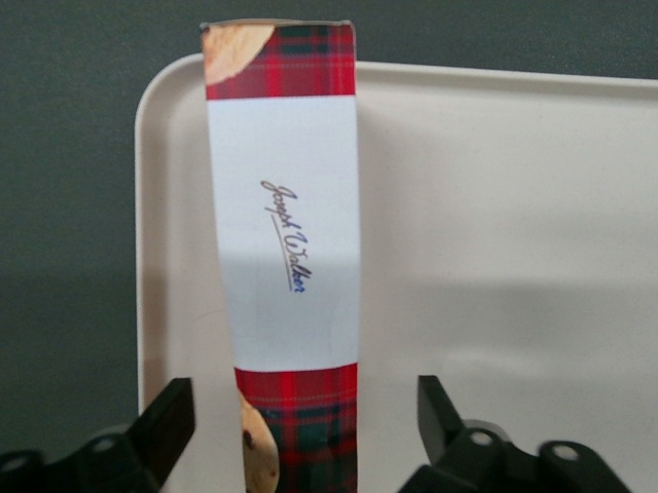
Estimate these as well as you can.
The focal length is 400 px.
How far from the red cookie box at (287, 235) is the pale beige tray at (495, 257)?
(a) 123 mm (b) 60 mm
(a) 123 mm
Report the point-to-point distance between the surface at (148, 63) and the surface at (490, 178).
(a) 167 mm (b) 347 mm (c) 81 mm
(a) 167 mm
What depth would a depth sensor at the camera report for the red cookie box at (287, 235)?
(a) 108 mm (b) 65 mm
(a) 108 mm
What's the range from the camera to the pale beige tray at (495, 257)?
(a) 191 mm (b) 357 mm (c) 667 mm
(a) 191 mm
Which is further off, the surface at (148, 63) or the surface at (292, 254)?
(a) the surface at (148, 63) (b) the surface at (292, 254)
(a) the surface at (148, 63)
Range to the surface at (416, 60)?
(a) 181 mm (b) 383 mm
(a) 181 mm
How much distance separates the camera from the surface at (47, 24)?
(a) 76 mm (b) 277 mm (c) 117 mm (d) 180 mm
(d) 180 mm
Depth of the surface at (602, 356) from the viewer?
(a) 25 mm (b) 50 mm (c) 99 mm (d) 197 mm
(d) 197 mm
